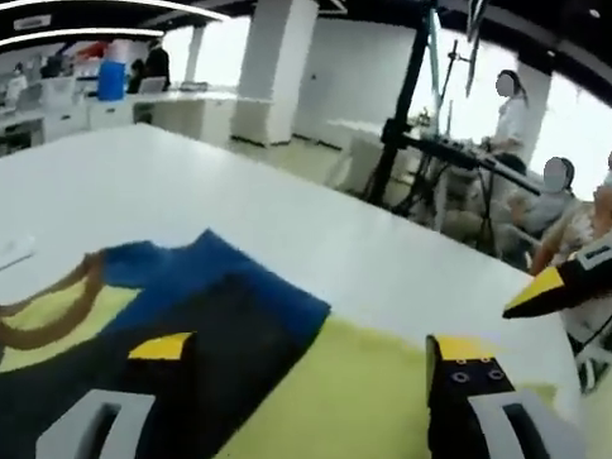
camera-to-spot at pixel (x=210, y=158) distance = 52.0 centimeters.
the dark grey panel at (x=210, y=333) distance from the white table at (x=147, y=181) = 31.3 centimeters.
the spot at pixel (x=213, y=104) depth value = 250.7 centimeters.
estimated depth of the spot at pixel (x=371, y=38) = 378.7 centimeters.
Distance (the spot at pixel (x=306, y=104), the dark stand at (x=406, y=106)) = 463.7 centimeters.
depth of the dark stand at (x=406, y=106) = 53.8 centimeters.
